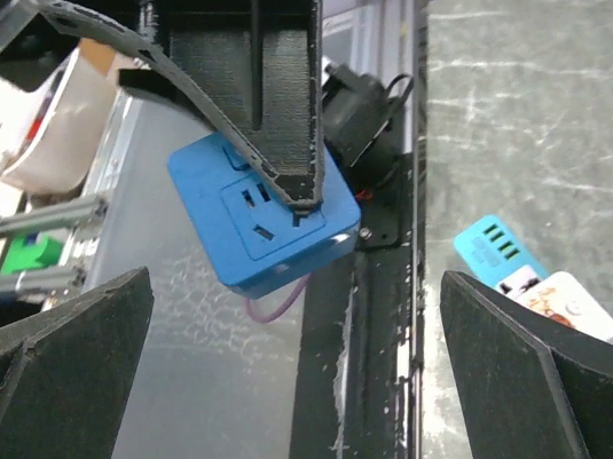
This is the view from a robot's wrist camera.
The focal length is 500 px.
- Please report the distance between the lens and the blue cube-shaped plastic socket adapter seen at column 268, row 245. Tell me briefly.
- That's 18 cm.
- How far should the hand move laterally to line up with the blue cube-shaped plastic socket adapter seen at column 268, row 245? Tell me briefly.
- Around 1 cm to the left.
